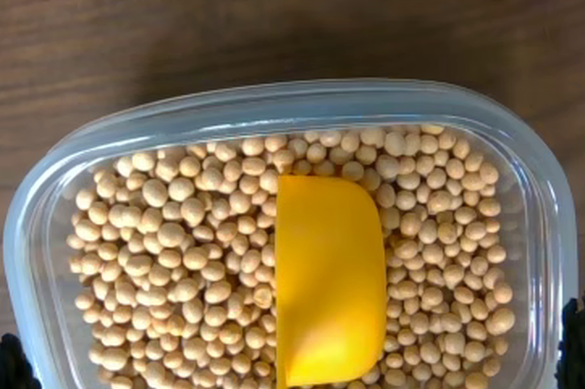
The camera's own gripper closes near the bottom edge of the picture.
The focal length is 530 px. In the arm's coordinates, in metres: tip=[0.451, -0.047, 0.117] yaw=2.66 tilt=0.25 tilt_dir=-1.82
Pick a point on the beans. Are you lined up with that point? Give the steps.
Beans: pixel (172, 270)
Where the gripper would land: (291, 274)
Offset right in the image ~ -0.038 m
Offset up in the image ~ -0.004 m
Image right, in the arm's axes = (cos(yaw), sin(yaw)) = (cos(2.66), sin(2.66)) = (-0.886, 0.463)
Image up, in the arm's axes = (-sin(yaw), cos(yaw)) = (-0.463, -0.886)
Move = offset right * image right + offset up * image up = -0.038 * (-0.886, 0.463) + (-0.004) * (-0.463, -0.886) = (0.036, -0.014) m
Goal = tip + move = (0.451, -0.047) + (0.036, -0.014) = (0.487, -0.061) m
Distance to move = sqrt(0.036**2 + (-0.014)**2) = 0.039 m
Lined up (within 0.02 m)? 0.039 >= 0.02, so no
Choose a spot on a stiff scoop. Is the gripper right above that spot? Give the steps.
Stiff scoop: pixel (330, 278)
Where the gripper would land: (291, 274)
Offset right in the image ~ 0.011 m
Offset up in the image ~ -0.001 m
Image right, in the arm's axes = (cos(yaw), sin(yaw)) = (cos(2.66), sin(2.66)) = (-0.886, 0.463)
Image up, in the arm's axes = (-sin(yaw), cos(yaw)) = (-0.463, -0.886)
Move = offset right * image right + offset up * image up = 0.011 * (-0.886, 0.463) + (-0.001) * (-0.463, -0.886) = (-0.009, 0.006) m
Goal = tip + move = (0.451, -0.047) + (-0.009, 0.006) = (0.442, -0.041) m
Distance to move = sqrt((-0.009)**2 + 0.006**2) = 0.011 m
Lined up (within 0.02 m)? 0.011 < 0.02, so yes
